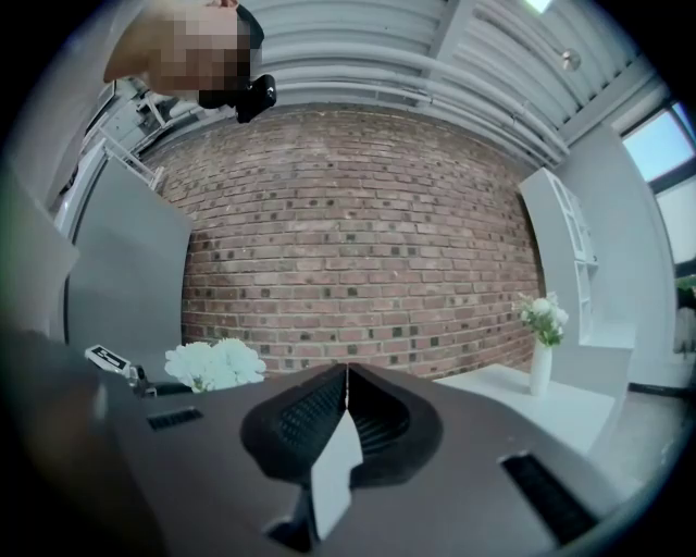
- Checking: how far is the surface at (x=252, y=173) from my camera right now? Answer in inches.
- That's 28.1 inches.
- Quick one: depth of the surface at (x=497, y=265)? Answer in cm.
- Depth: 73.8 centimetres.
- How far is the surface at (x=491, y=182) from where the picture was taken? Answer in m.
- Somewhere near 0.848 metres.
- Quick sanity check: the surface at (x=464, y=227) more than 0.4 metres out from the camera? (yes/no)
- Yes
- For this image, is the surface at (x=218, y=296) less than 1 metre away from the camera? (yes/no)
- Yes
